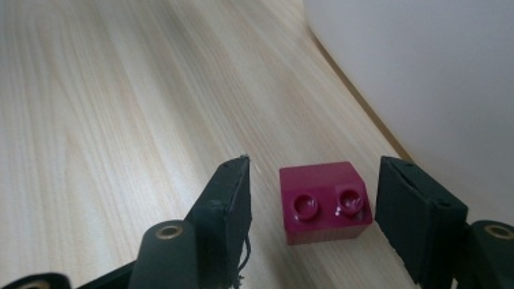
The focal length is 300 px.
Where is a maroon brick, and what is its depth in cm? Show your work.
Location: (326, 201)
Edges: (282, 206), (369, 198)
Size in pixels = sqrt((369 - 282)**2 + (206 - 198)**2) = 87 px
True size ~ 2.7 cm
Depth = focal length * true size / size in pixels = 300 * 2.7 / 87 = 9.3 cm
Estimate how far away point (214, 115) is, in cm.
15.9
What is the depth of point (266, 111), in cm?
16.0
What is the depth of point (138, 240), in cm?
13.2
